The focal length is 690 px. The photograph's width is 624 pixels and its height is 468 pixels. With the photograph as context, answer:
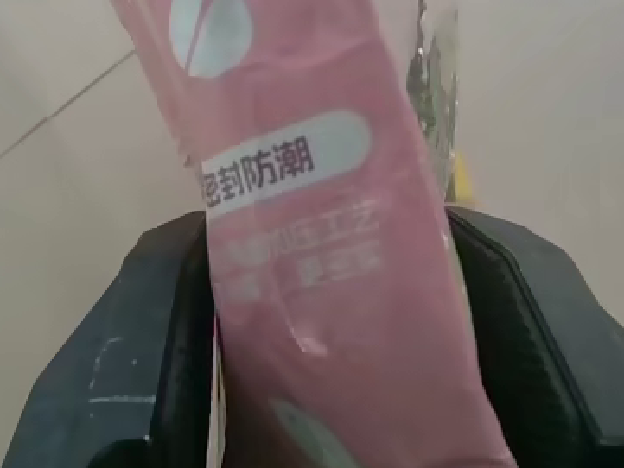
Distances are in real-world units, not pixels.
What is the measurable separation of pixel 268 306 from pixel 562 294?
30 millimetres

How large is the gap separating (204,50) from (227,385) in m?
0.04

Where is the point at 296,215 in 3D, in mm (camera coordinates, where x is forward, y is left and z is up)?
(66, 2, 2)

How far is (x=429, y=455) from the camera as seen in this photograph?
0.208 feet

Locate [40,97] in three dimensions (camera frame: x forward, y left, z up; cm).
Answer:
(19.8, 8.1, 4.1)

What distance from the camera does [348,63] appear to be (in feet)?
0.21

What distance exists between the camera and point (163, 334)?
66 millimetres

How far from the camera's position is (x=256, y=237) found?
6.8 cm

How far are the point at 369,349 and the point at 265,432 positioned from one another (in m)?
0.02

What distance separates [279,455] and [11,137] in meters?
0.16

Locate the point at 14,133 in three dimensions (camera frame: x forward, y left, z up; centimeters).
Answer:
(19.5, 8.8, 3.0)

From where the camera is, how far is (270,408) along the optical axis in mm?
71

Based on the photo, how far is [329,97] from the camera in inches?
2.50

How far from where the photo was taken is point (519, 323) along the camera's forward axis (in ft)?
0.23

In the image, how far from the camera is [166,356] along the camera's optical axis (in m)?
0.06

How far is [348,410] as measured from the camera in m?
0.07
